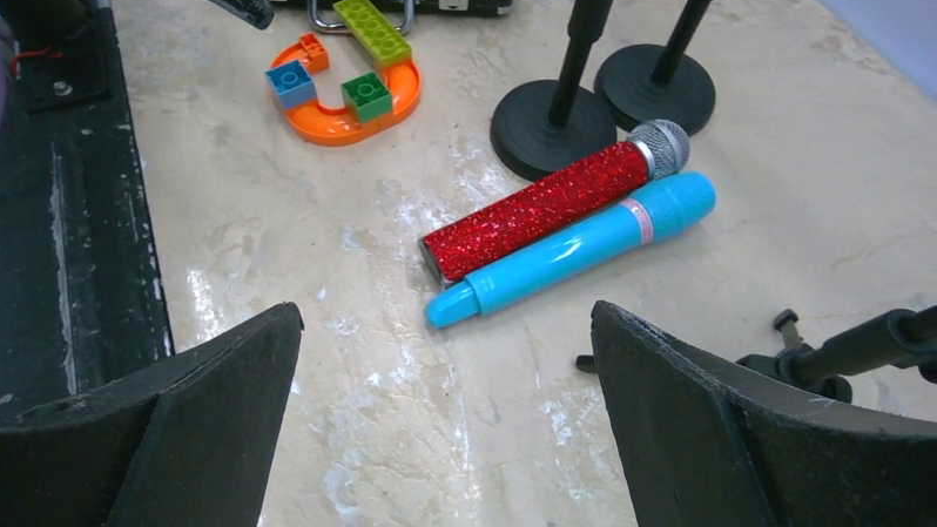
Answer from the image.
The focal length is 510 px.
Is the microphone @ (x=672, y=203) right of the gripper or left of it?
My answer: right.
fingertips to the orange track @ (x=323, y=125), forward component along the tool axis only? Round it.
30 cm from the fingertips.
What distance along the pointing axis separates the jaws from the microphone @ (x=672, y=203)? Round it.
Looks like 20 cm.
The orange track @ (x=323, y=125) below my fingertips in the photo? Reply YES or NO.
NO.
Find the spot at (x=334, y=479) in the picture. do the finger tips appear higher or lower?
In the picture, the finger tips appear higher than the spot at (x=334, y=479).
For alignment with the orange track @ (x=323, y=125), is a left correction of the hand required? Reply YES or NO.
YES
